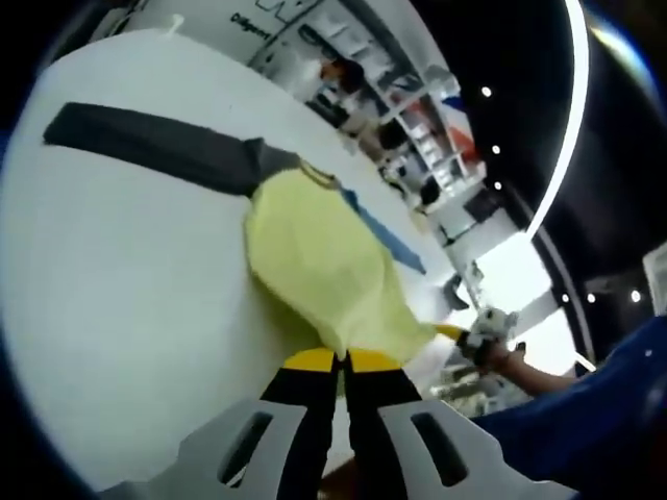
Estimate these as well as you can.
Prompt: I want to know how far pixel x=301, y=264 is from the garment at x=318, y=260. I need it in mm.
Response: 35mm.

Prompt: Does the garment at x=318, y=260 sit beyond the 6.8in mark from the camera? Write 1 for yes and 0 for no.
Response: 1

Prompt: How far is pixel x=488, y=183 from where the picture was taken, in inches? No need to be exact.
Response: 190in.

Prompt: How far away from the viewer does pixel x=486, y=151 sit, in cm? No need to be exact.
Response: 385cm.

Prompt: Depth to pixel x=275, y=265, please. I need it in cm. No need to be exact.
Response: 23cm.

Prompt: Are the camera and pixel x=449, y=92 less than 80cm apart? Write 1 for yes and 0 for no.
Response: 0

